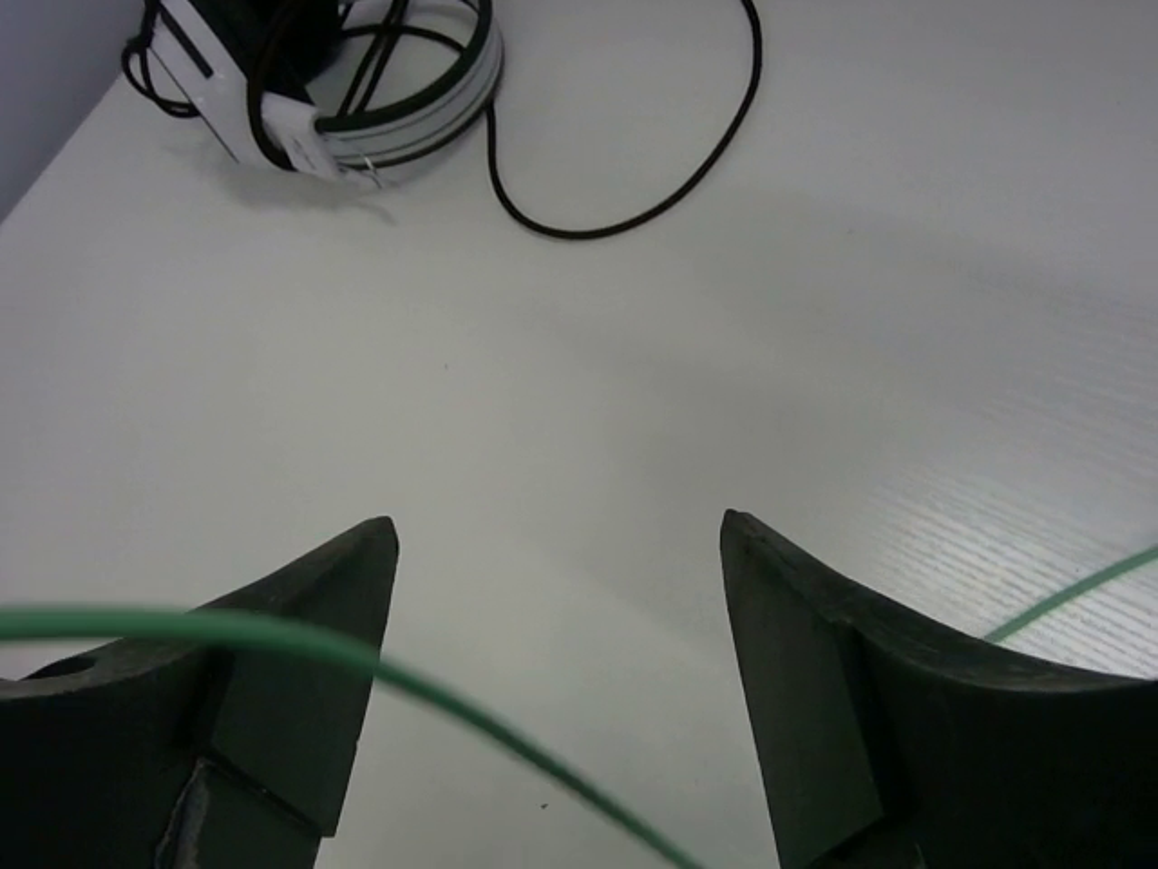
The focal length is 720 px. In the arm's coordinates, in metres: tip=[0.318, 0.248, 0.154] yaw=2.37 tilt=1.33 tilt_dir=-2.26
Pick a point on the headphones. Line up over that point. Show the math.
Headphones: pixel (243, 58)
Spot straight below the gripper: (680, 637)
Gap right in the image: about -0.178 m
Gap up in the image: about 0.270 m
Image right, in the arm's axes = (cos(yaw), sin(yaw)) = (cos(2.37), sin(2.37)) = (-0.717, 0.697)
Image up, in the arm's axes = (-sin(yaw), cos(yaw)) = (-0.697, -0.717)
Move = gap right * image right + gap up * image up = -0.178 * (-0.717, 0.697) + 0.270 * (-0.697, -0.717) = (-0.061, -0.318) m
Target = tip + move = (0.318, 0.248) + (-0.061, -0.318) = (0.257, -0.070) m
Distance to move = sqrt((-0.061)^2 + (-0.318)^2) = 0.324 m
Lined up to begin with (within 0.02 m)? 0.324 >= 0.02, so no
